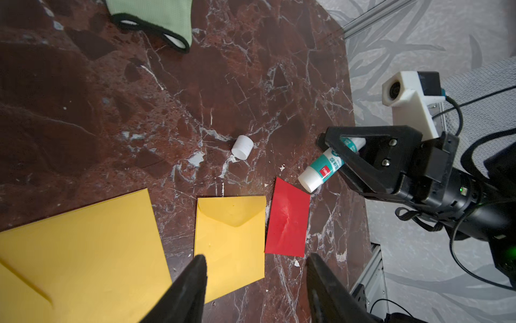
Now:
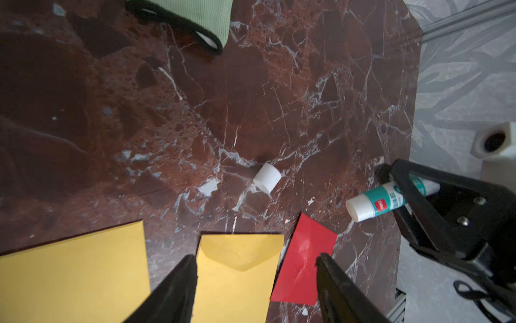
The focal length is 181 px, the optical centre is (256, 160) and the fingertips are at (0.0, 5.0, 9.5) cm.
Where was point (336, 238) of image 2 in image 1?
[310, 198]
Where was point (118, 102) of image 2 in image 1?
[113, 93]
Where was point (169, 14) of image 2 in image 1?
[146, 23]
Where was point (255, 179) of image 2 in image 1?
[233, 150]
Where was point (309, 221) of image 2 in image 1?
[284, 184]
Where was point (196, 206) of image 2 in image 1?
[189, 175]
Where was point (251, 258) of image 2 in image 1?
[242, 215]
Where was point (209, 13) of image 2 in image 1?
[174, 22]
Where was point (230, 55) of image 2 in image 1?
[196, 54]
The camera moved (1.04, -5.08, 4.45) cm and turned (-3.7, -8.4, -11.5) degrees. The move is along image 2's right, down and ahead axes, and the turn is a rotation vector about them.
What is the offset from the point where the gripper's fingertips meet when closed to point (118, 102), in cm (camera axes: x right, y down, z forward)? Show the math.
Match in image 1: (113, 93)
Lens distortion: small
With the camera's turn undone = (113, 93) rotated by (3.7, 8.4, 11.5) degrees = (164, 63)
Parallax in x = 164 − 118 = 46 px
Pixels from centre = 164 − 256 = -92 px
Depth = (focal length × move right − pixels from centre × move ahead) ÷ parallax = (181 × 1.04 − (-92) × 4.45) ÷ 46 = (188.24 − (-409.4)) ÷ 46 = 597.64 ÷ 46 = 13.0 cm
Right of the camera ≈ -10.0 cm
Down from the camera ≈ -4.0 cm
From the fingertips = (right, down, depth) − fingertips = (-10.0, -4.0, 13.0) − (0.0, 5.0, 9.5) = (-10.0, -9.0, 3.5) cm
Would closing now pinch that exact spot? no
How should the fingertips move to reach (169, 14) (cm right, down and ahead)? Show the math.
Match in image 1: (146, 23)
Lens distortion: small
With the camera's turn undone = (146, 23) rotated by (3.7, 8.4, 11.5) degrees = (204, -3)
Parallax in x = 204 − 169 = 35 px
Pixels from centre = 204 − 256 = -52 px
Depth = (focal length × move right − pixels from centre × move ahead) ÷ parallax = (181 × 1.04 − (-52) × 4.45) ÷ 35 = (188.24 − (-231.4)) ÷ 35 = 419.64 ÷ 35 = 12.0 cm
Right of the camera ≈ -5.8 cm
Down from the camera ≈ -9.1 cm
From the fingertips = (right, down, depth) − fingertips = (-5.8, -9.1, 12.0) − (0.0, 5.0, 9.5) = (-5.8, -14.1, 2.5) cm
Would closing now pinch that exact spot? no
